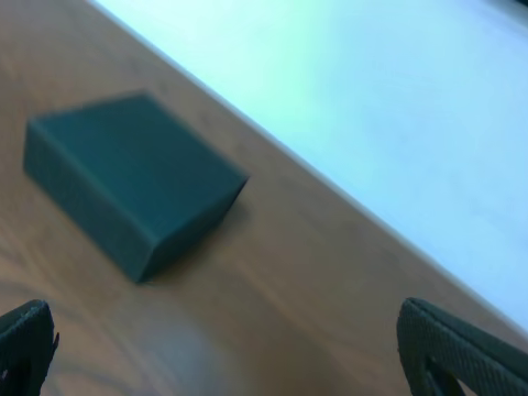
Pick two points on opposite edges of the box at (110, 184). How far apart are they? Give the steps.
Actual size ≈ 18.4 cm
Endpoints: (74, 220), (177, 120)
Apparent size = √((177 - 74)² + (220 - 120)²) = 144 px
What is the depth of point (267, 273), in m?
0.481
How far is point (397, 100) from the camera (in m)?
0.626
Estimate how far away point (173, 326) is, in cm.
37.5
